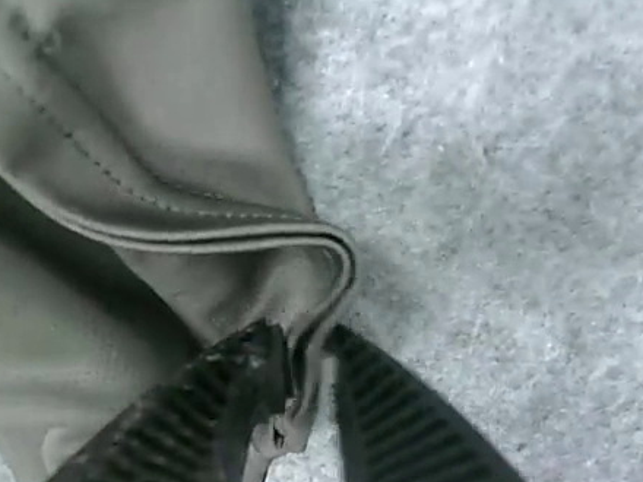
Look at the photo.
(1) How much farther off is the spot at pixel (531, 479) than the spot at pixel (154, 173)?
[a] 13.2 cm [b] 6.4 cm
Solution: b
(2) Give me the range from the camera to the spot at pixel (599, 443).
[a] 17.6 cm [b] 27.0 cm
Solution: a
(3) please estimate depth for the spot at pixel (332, 228)
[a] 13.8 cm [b] 6.3 cm
Solution: a
(4) I need to know which of the spot at pixel (101, 361) and the spot at pixel (383, 208) is farther from the camera.
[a] the spot at pixel (101, 361) [b] the spot at pixel (383, 208)
Solution: b
(5) How far is the spot at pixel (319, 146) from me, looking through this camera?
[a] 13.9 cm [b] 3.9 cm [c] 7.3 cm [d] 26.2 cm
Solution: a
